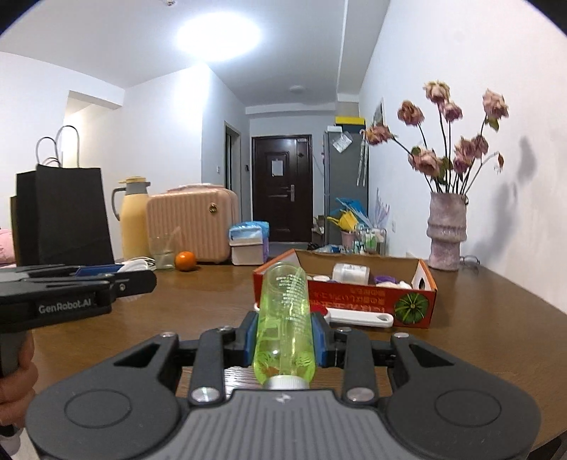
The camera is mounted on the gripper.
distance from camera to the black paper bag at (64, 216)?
Approx. 0.423 metres.
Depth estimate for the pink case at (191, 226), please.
Approx. 0.783 metres.
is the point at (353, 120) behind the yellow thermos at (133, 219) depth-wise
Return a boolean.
True
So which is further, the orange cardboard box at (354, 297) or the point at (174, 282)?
The point at (174, 282).
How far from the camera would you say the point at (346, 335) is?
Approx. 0.097 metres.
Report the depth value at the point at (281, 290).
Approx. 0.145 metres.
